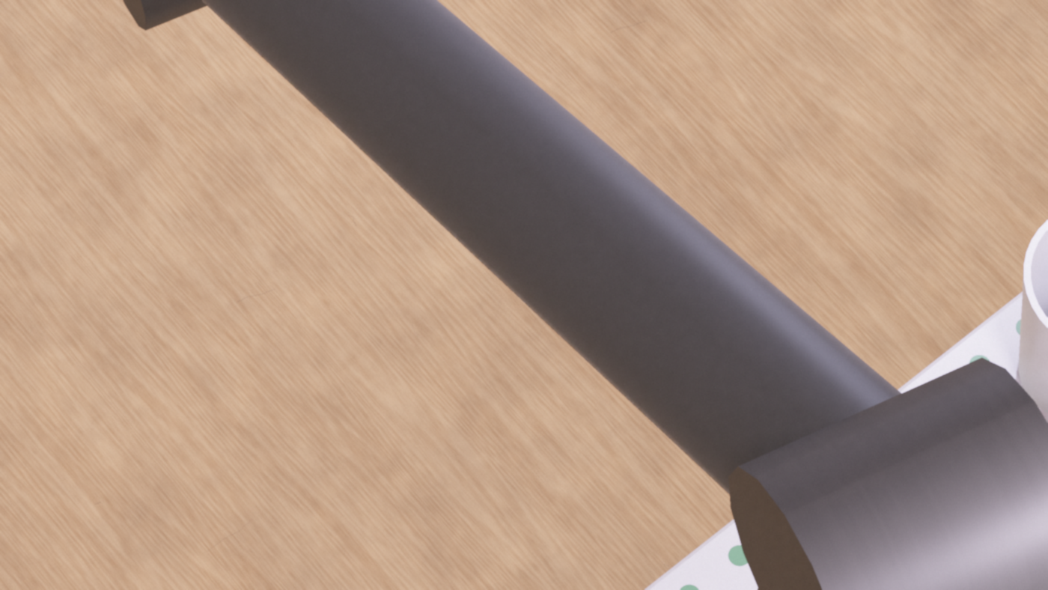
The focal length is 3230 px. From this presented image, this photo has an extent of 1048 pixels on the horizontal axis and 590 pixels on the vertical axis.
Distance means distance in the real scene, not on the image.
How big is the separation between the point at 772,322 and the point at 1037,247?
1.555 feet

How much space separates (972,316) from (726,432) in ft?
5.19

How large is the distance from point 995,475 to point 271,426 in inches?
62.84

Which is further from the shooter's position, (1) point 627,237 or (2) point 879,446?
(1) point 627,237

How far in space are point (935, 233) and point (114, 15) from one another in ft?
2.23

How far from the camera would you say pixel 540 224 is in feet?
3.31

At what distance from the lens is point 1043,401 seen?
145.9cm

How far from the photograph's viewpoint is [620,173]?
1018mm

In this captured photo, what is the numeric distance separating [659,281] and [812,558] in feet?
0.42

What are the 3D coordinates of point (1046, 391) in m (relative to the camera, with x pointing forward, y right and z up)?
(1.446, 0.234, -0.043)

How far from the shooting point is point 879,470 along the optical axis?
889 mm

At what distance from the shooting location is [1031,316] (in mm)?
1397

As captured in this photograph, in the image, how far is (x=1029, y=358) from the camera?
1.44 meters

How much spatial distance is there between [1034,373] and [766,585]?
53.2cm

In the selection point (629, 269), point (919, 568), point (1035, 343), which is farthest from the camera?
point (1035, 343)

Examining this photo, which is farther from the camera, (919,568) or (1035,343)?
(1035,343)

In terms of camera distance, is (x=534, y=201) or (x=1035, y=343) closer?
(x=534, y=201)

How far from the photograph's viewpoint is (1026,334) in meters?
1.42

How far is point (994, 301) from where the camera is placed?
8.205ft

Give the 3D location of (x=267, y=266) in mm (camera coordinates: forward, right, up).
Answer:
(2511, -199, 22)

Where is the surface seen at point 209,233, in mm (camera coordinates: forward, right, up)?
(2522, -246, 48)

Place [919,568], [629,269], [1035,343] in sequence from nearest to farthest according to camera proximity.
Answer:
[919,568] → [629,269] → [1035,343]

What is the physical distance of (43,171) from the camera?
254.6 cm
